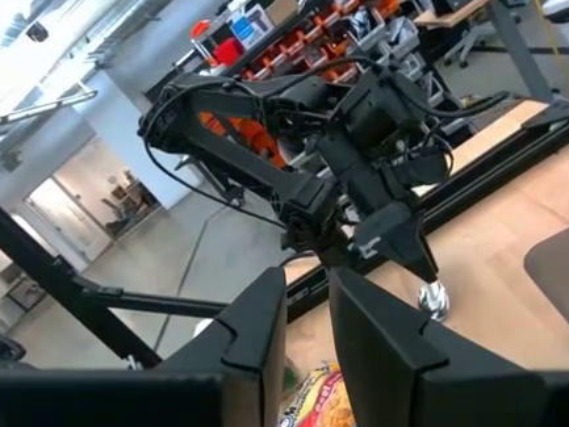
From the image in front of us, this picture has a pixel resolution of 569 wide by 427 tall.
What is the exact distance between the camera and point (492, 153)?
2.060 ft

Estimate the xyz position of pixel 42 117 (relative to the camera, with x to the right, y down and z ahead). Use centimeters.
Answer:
(-280.6, -111.2, 475.3)

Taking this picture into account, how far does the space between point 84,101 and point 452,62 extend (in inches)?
157.57

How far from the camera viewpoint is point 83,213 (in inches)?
194.14

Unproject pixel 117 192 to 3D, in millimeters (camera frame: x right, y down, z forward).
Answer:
(-2026, -254, 5040)

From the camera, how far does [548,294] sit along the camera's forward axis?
13.09 inches

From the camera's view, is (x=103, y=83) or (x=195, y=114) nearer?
(x=195, y=114)

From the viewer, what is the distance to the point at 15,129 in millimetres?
4713

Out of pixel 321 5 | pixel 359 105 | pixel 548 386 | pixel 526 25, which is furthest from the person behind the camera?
pixel 526 25

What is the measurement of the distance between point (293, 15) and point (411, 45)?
57.7cm

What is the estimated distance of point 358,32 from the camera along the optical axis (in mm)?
2012

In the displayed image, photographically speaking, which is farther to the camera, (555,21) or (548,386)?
(555,21)

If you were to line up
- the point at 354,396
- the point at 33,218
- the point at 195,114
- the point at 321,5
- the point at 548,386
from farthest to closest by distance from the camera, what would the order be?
1. the point at 33,218
2. the point at 321,5
3. the point at 195,114
4. the point at 354,396
5. the point at 548,386

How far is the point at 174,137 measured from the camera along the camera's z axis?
60.1cm

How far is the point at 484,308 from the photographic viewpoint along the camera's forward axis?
444mm

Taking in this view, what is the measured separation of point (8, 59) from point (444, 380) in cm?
508.1

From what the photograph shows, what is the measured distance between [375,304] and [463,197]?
56.3 centimetres

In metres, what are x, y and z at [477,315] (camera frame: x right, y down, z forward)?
(0.197, 0.105, 0.442)

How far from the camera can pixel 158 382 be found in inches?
1.33

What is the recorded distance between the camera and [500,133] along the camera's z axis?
0.684 metres

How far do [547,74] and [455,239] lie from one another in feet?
8.510

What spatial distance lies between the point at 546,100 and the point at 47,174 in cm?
492.7

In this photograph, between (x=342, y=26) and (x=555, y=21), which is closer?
(x=555, y=21)
